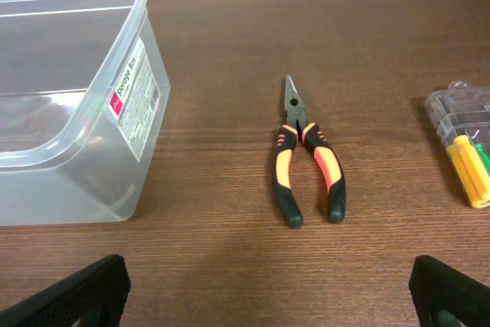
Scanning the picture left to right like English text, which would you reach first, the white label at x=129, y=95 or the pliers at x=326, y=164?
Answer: The white label
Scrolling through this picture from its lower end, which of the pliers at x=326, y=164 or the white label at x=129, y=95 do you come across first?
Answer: The pliers
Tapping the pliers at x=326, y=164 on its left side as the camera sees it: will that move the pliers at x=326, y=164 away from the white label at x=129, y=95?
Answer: Yes
